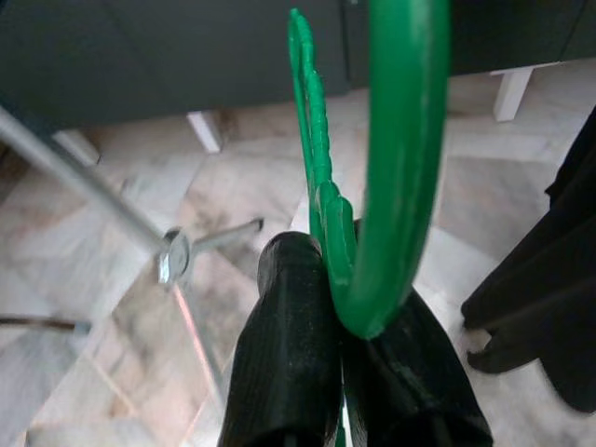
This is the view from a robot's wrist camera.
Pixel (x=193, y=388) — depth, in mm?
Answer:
I'd say 767 mm.
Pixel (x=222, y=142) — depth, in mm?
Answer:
I'd say 1103 mm.
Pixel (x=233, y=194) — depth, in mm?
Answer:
I'd say 1013 mm.
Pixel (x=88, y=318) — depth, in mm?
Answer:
I'd say 900 mm.
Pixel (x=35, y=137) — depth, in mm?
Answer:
I'd say 323 mm.
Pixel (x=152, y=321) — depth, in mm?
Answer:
I'd say 864 mm.
